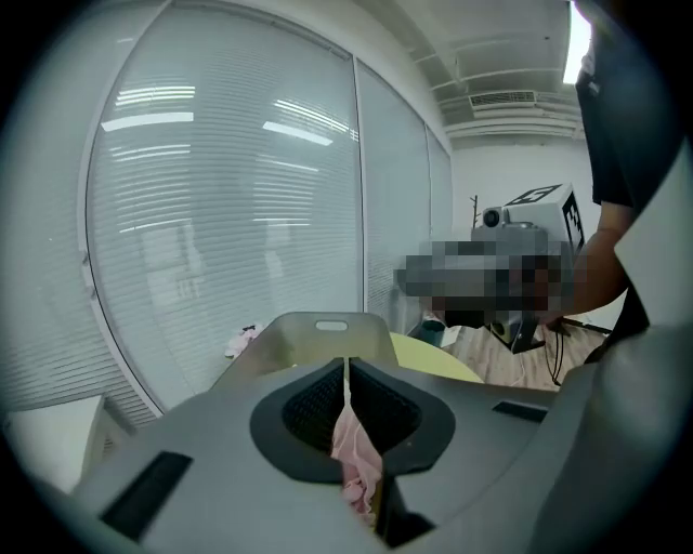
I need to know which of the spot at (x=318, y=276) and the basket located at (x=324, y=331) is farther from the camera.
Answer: spot at (x=318, y=276)
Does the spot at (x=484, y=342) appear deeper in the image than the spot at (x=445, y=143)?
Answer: no
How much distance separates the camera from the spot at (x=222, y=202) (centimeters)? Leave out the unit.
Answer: 41.2
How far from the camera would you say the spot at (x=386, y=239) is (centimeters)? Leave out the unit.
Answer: 103.2
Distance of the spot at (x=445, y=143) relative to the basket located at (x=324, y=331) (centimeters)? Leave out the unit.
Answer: 297.8
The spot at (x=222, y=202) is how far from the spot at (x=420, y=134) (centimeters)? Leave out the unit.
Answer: 181.8
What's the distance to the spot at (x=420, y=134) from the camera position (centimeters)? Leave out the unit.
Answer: 121.6
